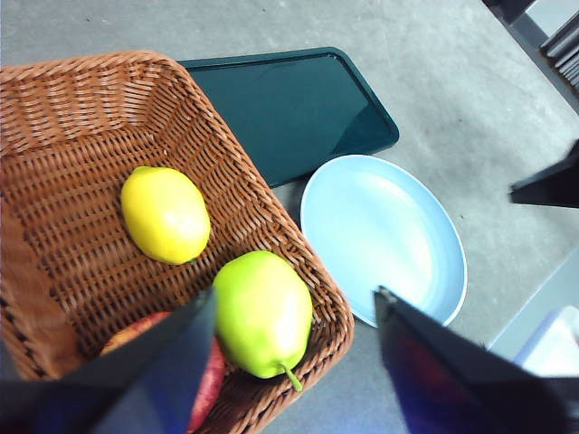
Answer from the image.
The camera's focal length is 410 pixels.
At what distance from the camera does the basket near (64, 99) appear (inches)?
12.6 in
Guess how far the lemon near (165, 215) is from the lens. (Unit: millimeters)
287 mm
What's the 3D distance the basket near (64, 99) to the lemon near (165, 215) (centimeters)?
13.1 cm
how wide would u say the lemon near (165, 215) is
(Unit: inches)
2.3 in
